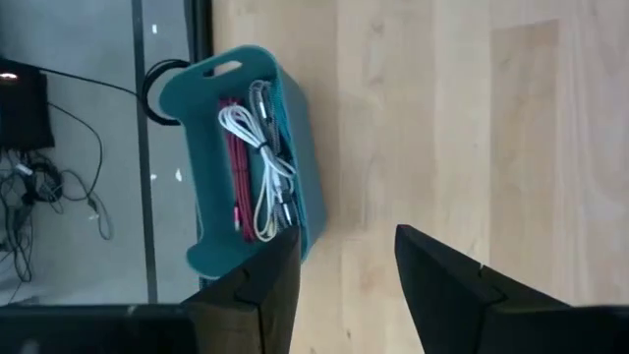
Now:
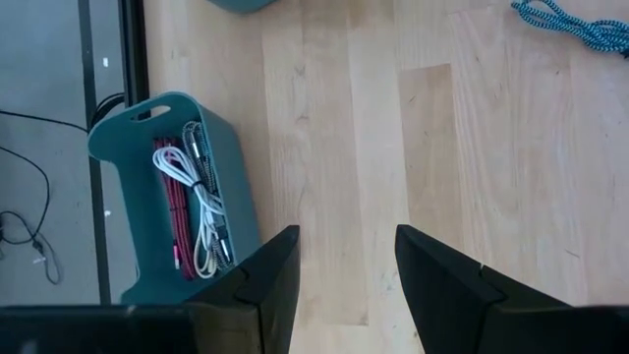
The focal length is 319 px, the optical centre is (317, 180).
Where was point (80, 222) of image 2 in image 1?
[128, 184]
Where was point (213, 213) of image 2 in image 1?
[280, 175]
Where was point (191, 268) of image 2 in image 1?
[251, 231]
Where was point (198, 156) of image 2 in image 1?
[264, 117]
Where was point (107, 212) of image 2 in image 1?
[153, 176]
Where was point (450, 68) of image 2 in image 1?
[558, 24]
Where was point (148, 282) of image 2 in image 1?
[210, 241]
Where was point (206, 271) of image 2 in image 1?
[266, 235]
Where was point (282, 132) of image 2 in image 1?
[353, 95]
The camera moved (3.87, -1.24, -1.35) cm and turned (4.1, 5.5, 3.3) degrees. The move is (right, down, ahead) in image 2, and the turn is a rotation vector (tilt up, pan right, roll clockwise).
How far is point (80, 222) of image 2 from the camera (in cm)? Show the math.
In image 1: (128, 184)
Lens distortion: small
With the camera's turn undone = (128, 184) rotated by (-4.1, -5.5, -3.3) degrees = (84, 220)
Disparity in x = 84 − 80 = 4 px, too small to triangulate
Estimated depth ≈ 156.6 cm
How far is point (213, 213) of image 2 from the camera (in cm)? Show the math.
In image 1: (280, 175)
Lens distortion: small
With the camera's turn undone = (280, 175) rotated by (-4.1, -5.5, -3.3) degrees = (249, 201)
Disparity in x = 249 − 213 = 36 px
Pixels from centre = 249 − 317 = -68 px
Depth = (focal length × move right − pixels from centre × move ahead) / disparity = (319 × 3.87 − (-68) × (-1.35)) / 36 = (1234.53 − 91.8) / 36 = 1142.73 / 36 = 31.7 cm
